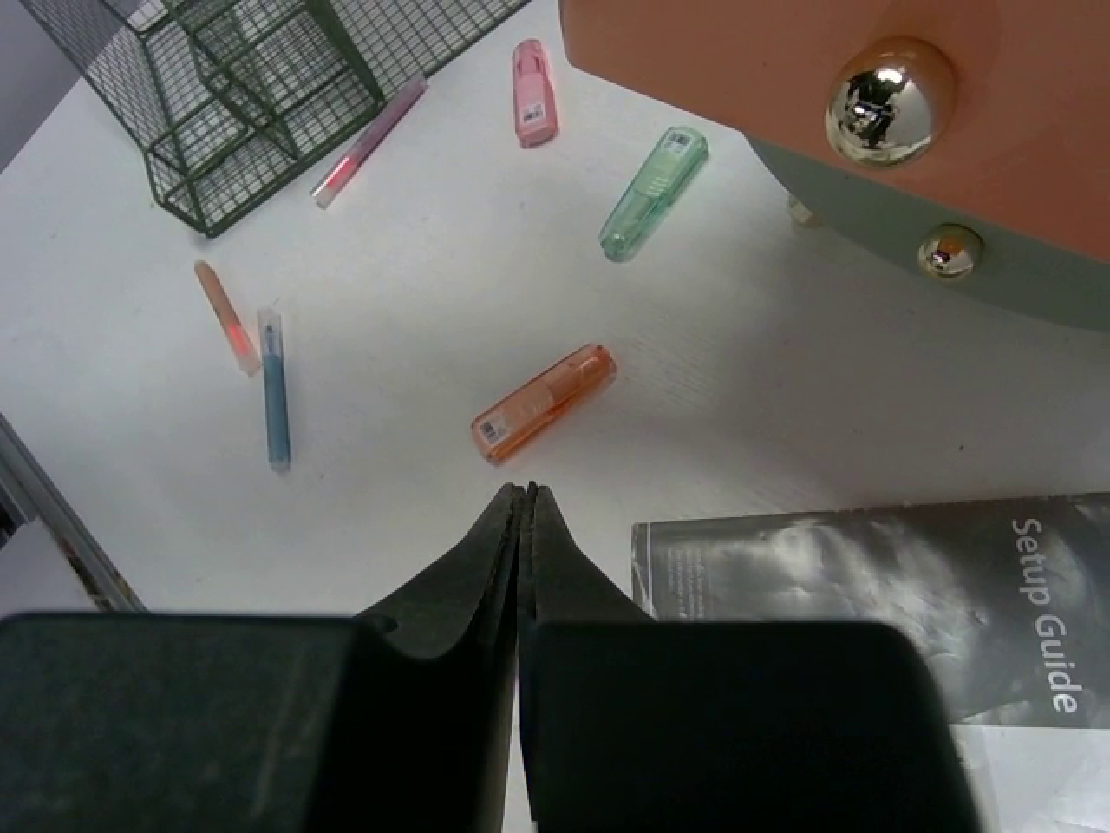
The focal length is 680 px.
(1) So the gripper opens to 4 centimeters. Is the metal knob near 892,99 too wide for it?
A. No B. Yes
Solution: A.
(2) Is the measured width of the orange marker near 526,412 above 5.2 centimeters?
A. Yes B. No
Solution: B.
(3) Looking at the picture, would you say the orange marker near 526,412 is left or right of the metal knob?
A. right B. left
Solution: B.
(4) To reach where the metal knob sits, must the orange marker near 526,412 move closer to the camera or farther from the camera?
A. closer B. farther
Solution: A.
(5) Someone wants to drag the pink marker near 533,96 to the metal knob. Do they drag it right or left in the picture?
A. right B. left
Solution: A.
